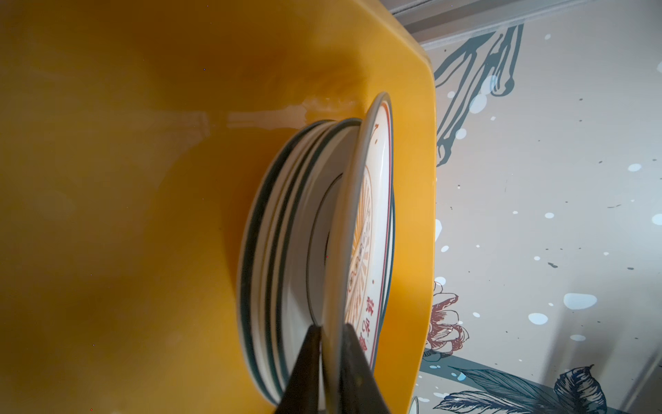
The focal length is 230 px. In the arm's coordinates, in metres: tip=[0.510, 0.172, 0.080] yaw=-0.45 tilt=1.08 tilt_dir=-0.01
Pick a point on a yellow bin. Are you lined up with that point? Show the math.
Yellow bin: pixel (157, 163)
Where the gripper would land if lowered vertically: (295, 324)
Gap right in the image ~ -0.034 m
Gap up in the image ~ 0.065 m
Image right, in the arm's axes = (cos(yaw), sin(yaw)) = (cos(-0.45), sin(-0.45)) = (0.900, -0.435)
Image up, in the arm's axes = (-sin(yaw), cos(yaw)) = (0.435, 0.900)
Move = gap right * image right + gap up * image up = -0.034 * (0.900, -0.435) + 0.065 * (0.435, 0.900) = (-0.002, 0.073) m
Goal = tip + move = (0.510, 0.172) + (-0.002, 0.073) = (0.508, 0.245) m
Length of the move = sqrt((-0.002)**2 + 0.073**2) = 0.073 m
Lined up (within 0.02 m)? 0.073 >= 0.02, so no
